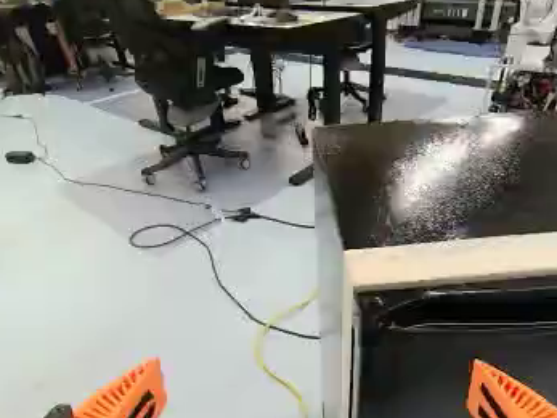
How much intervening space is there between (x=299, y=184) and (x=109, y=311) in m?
1.22

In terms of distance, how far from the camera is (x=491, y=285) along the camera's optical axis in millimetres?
279

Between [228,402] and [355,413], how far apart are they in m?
0.82

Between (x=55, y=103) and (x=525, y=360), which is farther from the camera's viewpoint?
(x=55, y=103)

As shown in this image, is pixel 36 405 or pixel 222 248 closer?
pixel 36 405

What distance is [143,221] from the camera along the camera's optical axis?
6.728ft

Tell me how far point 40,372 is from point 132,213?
1030 mm

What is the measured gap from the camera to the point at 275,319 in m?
1.33

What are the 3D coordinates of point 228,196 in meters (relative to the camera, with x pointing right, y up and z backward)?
(-0.264, 0.053, -2.192)

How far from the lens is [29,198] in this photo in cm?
242.1

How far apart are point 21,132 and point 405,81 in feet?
11.69

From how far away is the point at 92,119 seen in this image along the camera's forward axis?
3.72 meters

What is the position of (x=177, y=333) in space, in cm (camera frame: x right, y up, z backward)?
(-35.1, -43.3, -131.8)

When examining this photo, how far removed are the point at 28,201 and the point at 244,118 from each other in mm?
1665

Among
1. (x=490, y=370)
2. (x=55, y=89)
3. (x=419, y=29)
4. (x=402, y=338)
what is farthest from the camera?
(x=419, y=29)

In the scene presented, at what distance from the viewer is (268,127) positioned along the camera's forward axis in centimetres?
319.4

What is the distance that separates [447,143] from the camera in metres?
0.52

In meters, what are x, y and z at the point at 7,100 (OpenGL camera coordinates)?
(-2.867, 1.099, -4.682)

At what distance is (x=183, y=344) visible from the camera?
4.156ft

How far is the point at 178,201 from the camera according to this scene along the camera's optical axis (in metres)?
2.19

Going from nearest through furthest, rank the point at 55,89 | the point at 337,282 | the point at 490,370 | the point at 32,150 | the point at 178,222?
the point at 490,370, the point at 337,282, the point at 178,222, the point at 32,150, the point at 55,89

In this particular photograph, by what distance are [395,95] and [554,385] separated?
147.38 inches

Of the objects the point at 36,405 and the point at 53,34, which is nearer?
the point at 36,405
